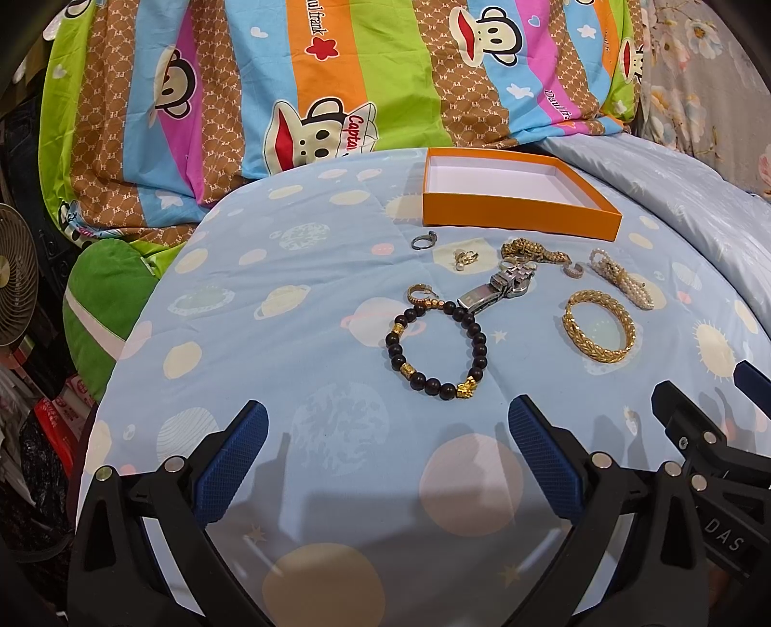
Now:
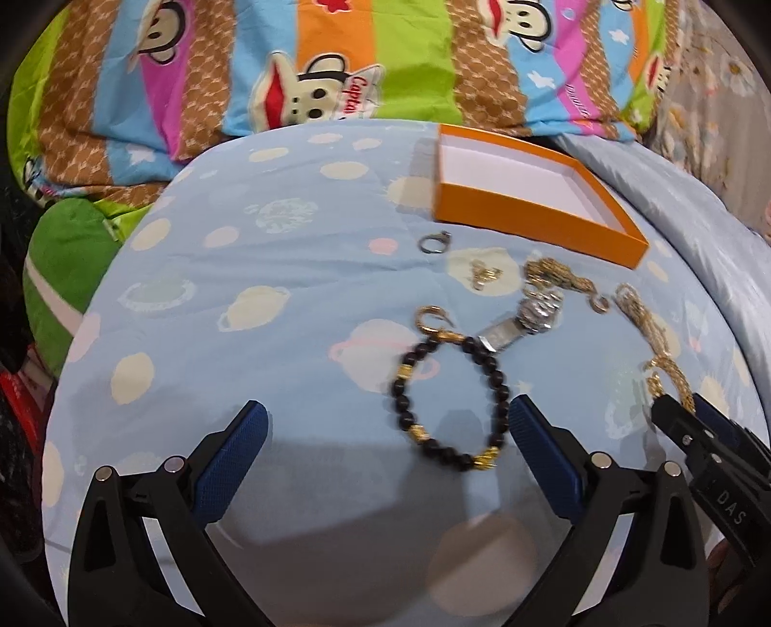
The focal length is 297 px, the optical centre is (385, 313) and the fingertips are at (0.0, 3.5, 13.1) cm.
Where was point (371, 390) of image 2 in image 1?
[372, 345]
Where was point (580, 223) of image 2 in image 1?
[554, 206]
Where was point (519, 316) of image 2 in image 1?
[492, 282]
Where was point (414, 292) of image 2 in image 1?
[406, 277]
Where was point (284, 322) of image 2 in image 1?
[305, 308]
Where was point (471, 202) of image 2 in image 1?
[452, 205]
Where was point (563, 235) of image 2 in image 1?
[539, 221]
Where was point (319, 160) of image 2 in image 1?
[328, 192]
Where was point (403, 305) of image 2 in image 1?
[397, 286]
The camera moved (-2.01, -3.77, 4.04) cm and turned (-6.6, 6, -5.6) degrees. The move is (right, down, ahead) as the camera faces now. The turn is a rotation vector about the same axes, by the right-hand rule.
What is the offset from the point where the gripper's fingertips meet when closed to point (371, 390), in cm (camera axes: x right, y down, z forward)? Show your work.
Match in image 1: (372, 345)
Lens distortion: small
With the camera's turn undone = (372, 345) rotated by (6.6, -6, 5.6) degrees = (339, 308)
Shift in y = 308 - 390 = -82 px
Pixels from centre = 308 - 313 = -5 px
Depth = (focal length * move down - pixels from centre * move ahead) / shift = (297 * (-3.77) - (-5) * 4.04) / (-82) = (-1119.69 - (-20.2)) / (-82) = -1099.49 / (-82) = 13.4 cm
Right of the camera = (x - centre x) * depth / focal length = (371 - 385) * 13.4 / 297 = -0.6 cm
Down from the camera = (y - centre y) * depth / focal length = (390 - 313) * 13.4 / 297 = 3.5 cm
From the fingertips = (right, down, depth) - fingertips = (-0.6, 3.5, 13.4) - (0.0, 3.5, 13.1) = (-0.6, 0.0, 0.3) cm
Would closing now pinch that exact spot? yes
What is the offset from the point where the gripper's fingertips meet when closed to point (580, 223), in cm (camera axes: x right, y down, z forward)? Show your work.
Match in image 1: (554, 206)
Lens distortion: too large to triangulate
Depth ~ 19.0 cm
Right of the camera ~ 15.5 cm
Down from the camera ~ -7.1 cm
From the fingertips = (right, down, depth) - fingertips = (15.5, -7.1, 19.0) - (0.0, 3.5, 13.1) = (15.5, -10.6, 5.9) cm
Would closing now pinch that exact spot? no
